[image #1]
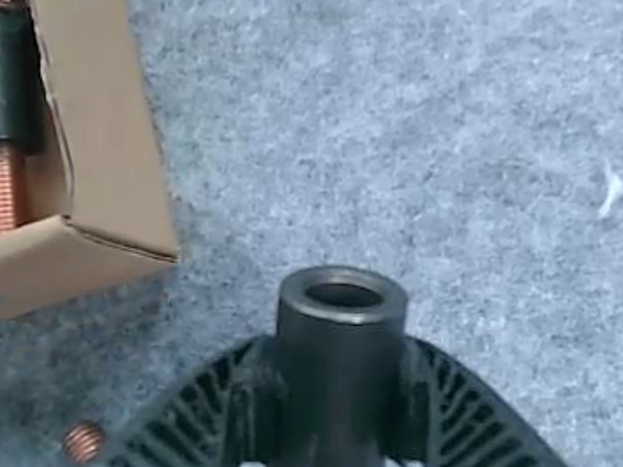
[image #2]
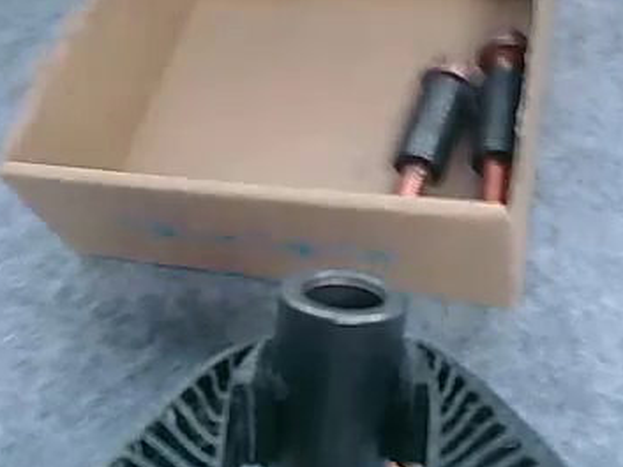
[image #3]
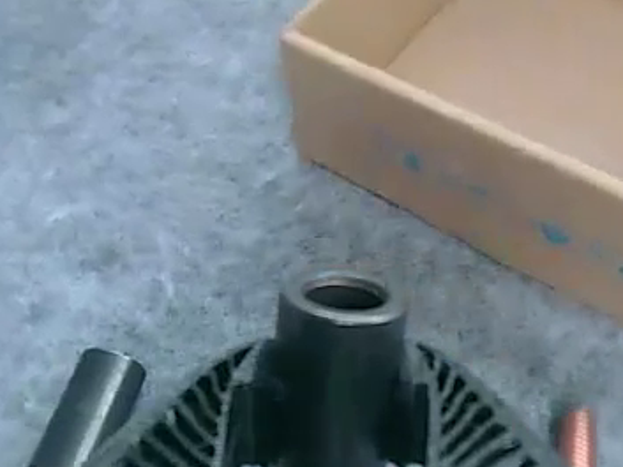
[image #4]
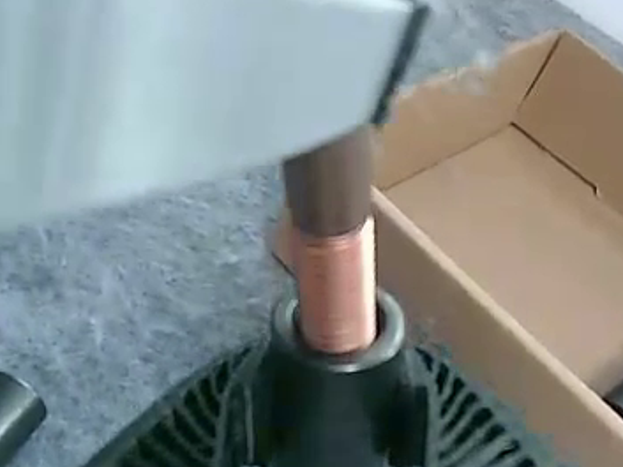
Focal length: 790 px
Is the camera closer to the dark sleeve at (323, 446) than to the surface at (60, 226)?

yes

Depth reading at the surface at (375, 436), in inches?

4.6 inches

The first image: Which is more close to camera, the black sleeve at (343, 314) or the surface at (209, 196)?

the black sleeve at (343, 314)

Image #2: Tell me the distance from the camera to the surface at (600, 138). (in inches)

10.2 inches

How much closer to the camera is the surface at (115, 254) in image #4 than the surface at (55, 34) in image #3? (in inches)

2.7 inches

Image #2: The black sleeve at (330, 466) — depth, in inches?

4.6 inches

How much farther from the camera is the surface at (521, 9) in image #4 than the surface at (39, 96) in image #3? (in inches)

5.6 inches

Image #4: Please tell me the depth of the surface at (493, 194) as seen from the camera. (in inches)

12.4 inches

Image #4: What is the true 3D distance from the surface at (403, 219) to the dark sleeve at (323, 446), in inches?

4.2 inches

